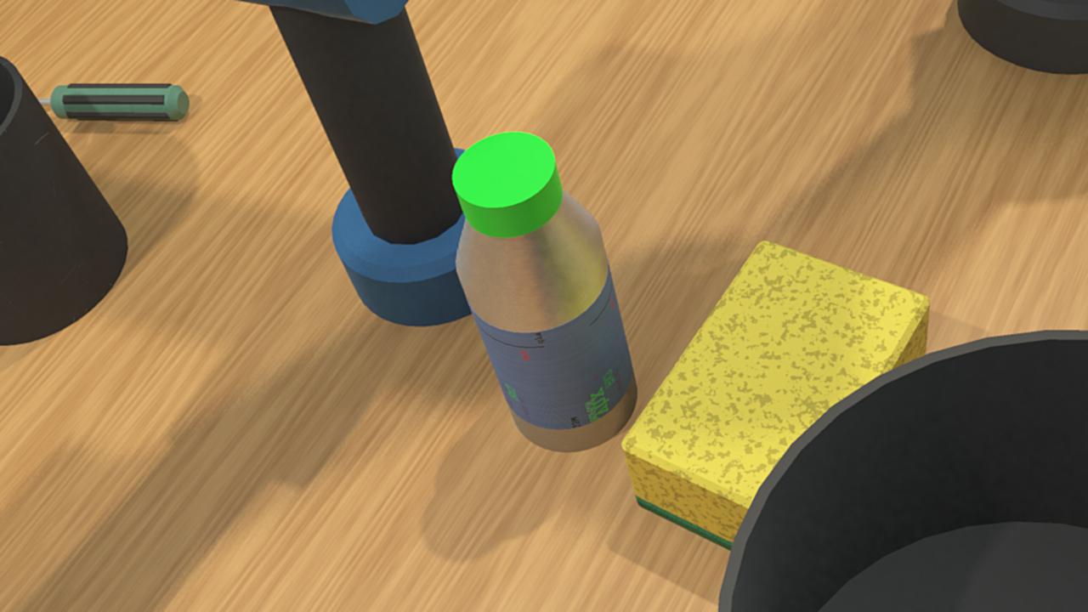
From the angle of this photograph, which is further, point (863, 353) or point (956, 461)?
point (863, 353)

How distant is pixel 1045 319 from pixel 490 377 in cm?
19.6

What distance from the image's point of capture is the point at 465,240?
0.372 metres

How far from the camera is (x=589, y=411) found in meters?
0.414

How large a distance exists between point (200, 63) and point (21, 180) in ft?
0.530

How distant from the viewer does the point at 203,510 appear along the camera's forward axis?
446mm

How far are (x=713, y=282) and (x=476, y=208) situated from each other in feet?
0.471

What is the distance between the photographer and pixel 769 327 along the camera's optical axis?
0.401 meters

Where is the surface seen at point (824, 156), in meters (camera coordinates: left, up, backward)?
(-0.112, 0.059, -0.494)

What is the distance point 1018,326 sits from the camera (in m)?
0.428

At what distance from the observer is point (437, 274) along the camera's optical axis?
1.484ft

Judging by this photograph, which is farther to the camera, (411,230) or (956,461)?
(411,230)

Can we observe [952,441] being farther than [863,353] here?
No

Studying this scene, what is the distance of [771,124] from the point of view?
51.1cm

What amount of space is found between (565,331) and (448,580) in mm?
96

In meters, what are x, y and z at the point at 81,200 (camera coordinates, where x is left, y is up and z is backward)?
(0.187, 0.043, -0.503)

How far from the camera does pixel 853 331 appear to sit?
394 mm

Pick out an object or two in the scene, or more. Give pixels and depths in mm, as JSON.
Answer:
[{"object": "bottle", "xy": [542, 295], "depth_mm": 367}]
